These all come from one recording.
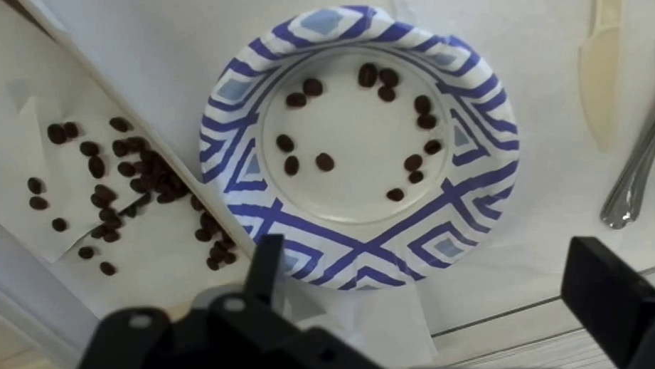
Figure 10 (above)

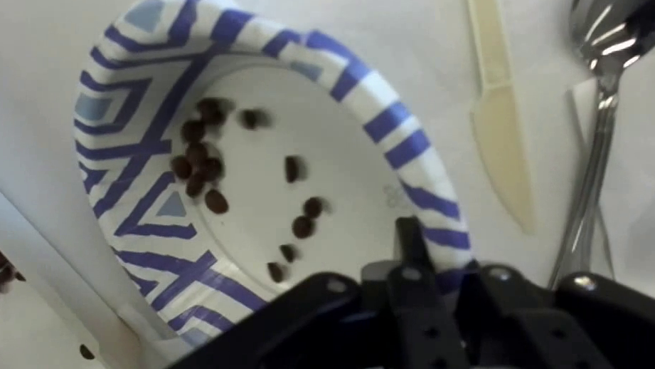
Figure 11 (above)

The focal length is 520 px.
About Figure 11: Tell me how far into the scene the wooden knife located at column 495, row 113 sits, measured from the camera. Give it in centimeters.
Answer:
20 centimeters
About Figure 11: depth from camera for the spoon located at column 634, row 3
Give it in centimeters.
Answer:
17 centimeters
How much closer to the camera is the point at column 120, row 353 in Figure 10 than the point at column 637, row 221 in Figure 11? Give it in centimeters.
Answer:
12 centimeters
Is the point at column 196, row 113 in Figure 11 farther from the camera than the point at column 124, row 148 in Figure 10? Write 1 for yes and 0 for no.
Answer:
0
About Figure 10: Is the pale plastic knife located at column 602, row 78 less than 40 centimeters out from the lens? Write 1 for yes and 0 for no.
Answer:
1
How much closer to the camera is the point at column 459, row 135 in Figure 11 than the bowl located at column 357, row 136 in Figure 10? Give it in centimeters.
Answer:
7 centimeters
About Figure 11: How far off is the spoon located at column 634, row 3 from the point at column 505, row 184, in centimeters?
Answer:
8 centimeters
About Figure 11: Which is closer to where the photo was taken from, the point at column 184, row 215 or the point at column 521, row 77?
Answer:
the point at column 521, row 77
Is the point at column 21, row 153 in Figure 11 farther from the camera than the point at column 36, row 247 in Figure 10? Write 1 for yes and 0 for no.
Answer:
0
